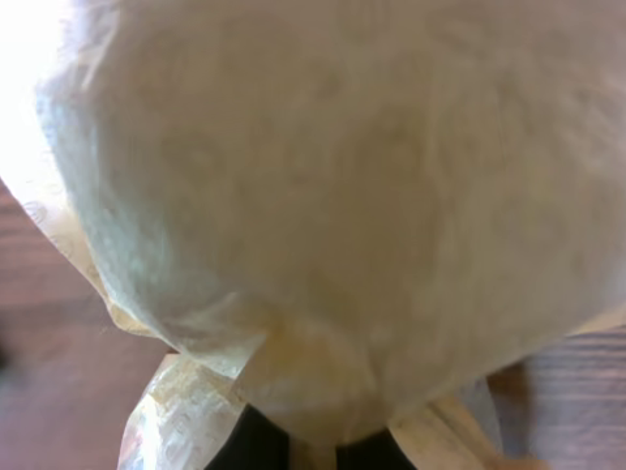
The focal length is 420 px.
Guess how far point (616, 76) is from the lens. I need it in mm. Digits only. 89
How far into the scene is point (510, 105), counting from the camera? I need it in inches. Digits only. 3.7
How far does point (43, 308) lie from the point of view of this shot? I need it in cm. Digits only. 14.9
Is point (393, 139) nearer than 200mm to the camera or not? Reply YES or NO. YES.
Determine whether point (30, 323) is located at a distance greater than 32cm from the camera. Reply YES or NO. NO.
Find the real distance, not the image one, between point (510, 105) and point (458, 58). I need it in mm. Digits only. 16
